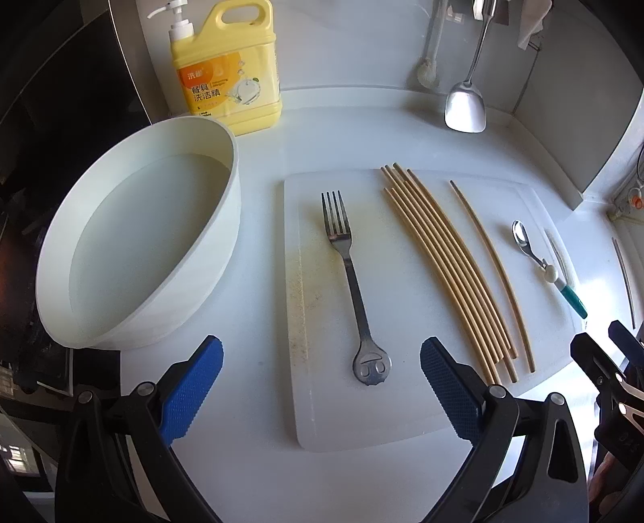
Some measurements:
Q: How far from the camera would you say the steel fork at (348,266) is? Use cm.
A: 21.3 centimeters
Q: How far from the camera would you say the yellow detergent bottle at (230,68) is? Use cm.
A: 22.2 centimeters
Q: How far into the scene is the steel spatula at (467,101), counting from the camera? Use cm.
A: 29.5 centimeters
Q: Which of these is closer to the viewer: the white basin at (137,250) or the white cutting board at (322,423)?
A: the white cutting board
